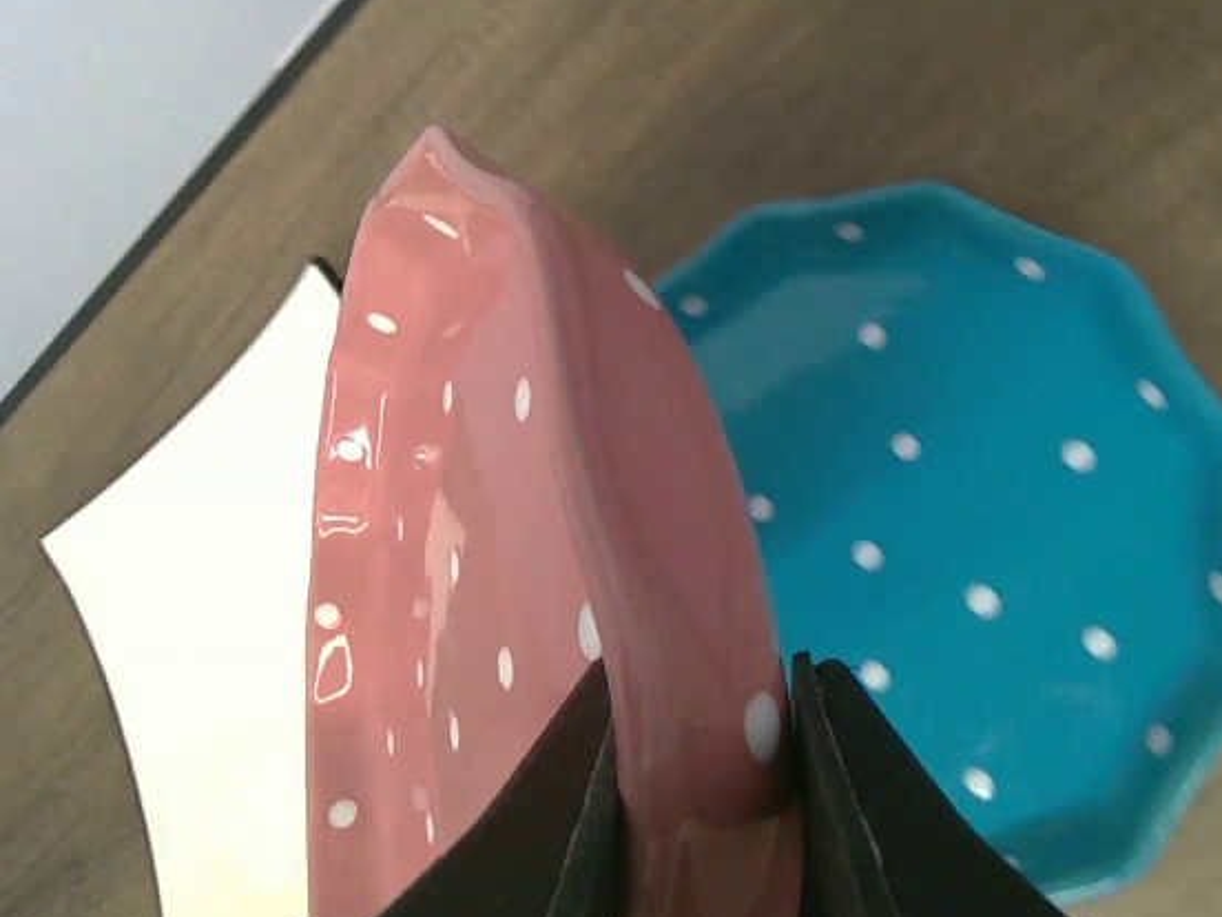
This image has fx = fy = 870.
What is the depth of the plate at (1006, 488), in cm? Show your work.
Physical size: about 17.9 cm
Opposite edges: (777, 204), (1193, 792)
Size in the image = sqrt((1193 - 777)^2 + (792 - 204)^2) = 720 px
Depth = focal length * physical size / size in the image = 870 * 17.9 / 720 = 21.6 cm
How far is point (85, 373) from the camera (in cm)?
44.8
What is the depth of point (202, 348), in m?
0.404
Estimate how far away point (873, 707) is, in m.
0.079
